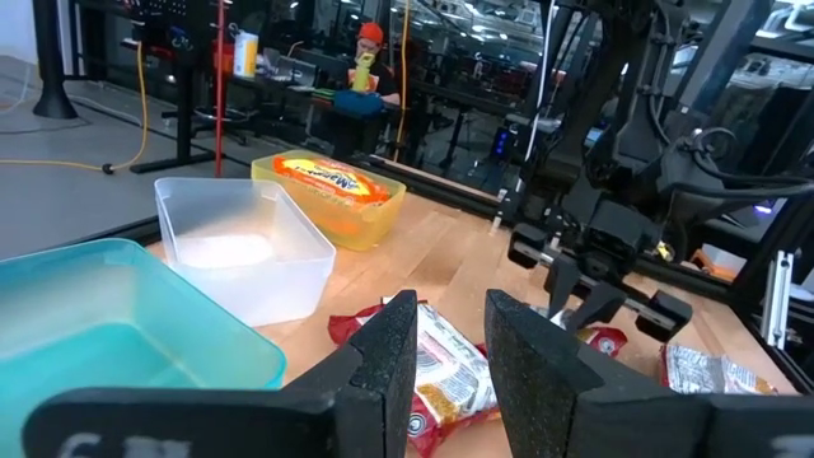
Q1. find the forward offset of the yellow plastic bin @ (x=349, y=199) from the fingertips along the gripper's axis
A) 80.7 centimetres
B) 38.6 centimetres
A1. B

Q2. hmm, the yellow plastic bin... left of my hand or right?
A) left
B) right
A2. A

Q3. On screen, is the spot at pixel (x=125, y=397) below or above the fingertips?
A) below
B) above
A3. A

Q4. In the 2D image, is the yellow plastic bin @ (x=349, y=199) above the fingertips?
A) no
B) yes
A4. B

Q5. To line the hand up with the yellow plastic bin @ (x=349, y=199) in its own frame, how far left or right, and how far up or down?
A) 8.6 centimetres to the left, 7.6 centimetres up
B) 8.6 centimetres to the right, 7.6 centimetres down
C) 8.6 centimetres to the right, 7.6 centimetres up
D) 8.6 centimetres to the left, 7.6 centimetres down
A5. D

